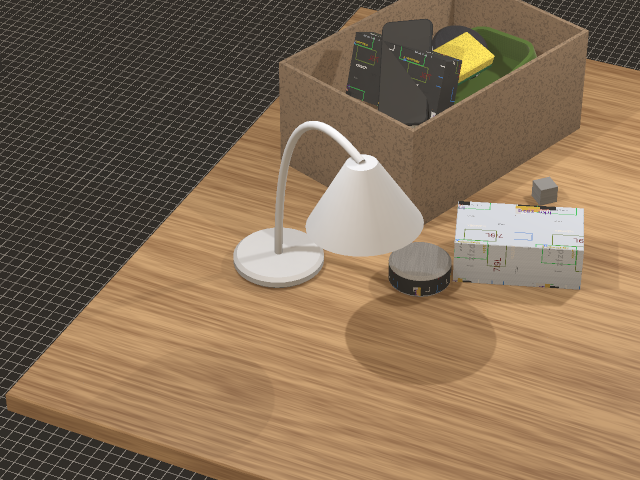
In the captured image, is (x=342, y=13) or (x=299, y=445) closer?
(x=299, y=445)

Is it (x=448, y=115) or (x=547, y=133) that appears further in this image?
(x=547, y=133)

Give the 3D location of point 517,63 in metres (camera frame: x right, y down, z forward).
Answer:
(0.297, -0.265, 2.889)

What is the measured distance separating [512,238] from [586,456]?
1.207 ft

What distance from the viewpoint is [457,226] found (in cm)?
260.0

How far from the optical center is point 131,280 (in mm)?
2615

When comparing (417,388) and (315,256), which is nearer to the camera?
(417,388)

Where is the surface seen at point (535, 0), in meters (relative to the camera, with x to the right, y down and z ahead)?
(0.529, -0.588, 4.722)

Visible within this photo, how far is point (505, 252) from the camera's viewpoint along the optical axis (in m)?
2.571

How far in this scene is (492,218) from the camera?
8.577 feet

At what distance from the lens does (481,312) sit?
8.386ft

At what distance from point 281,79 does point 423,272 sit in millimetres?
386

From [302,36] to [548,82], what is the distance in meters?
1.846

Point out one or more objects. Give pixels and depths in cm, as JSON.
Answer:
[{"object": "phone", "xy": [396, 79], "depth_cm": 272.0}, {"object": "block", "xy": [544, 191], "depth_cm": 274.0}]

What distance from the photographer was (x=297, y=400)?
7.921 ft

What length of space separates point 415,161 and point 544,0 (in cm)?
218.4

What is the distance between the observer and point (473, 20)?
2.974 m

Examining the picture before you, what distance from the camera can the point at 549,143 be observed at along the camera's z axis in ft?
9.418
